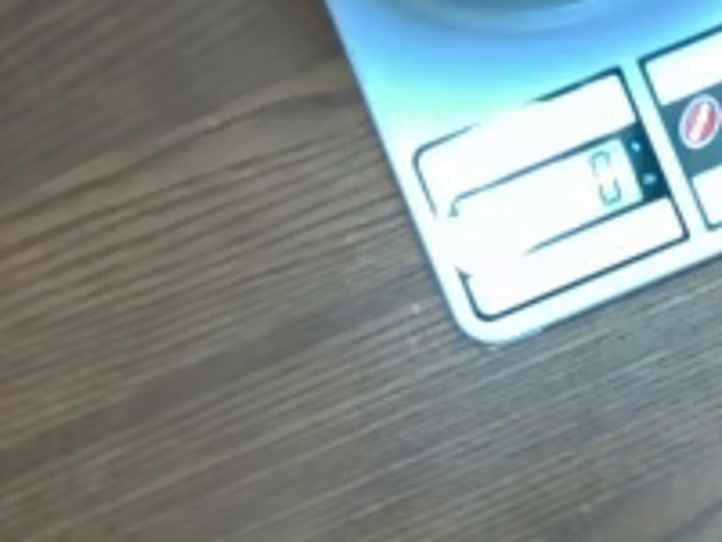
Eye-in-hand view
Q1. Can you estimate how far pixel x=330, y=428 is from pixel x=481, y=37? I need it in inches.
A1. 5.0

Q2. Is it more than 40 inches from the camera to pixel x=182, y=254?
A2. No

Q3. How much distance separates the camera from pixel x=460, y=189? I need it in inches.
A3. 13.7

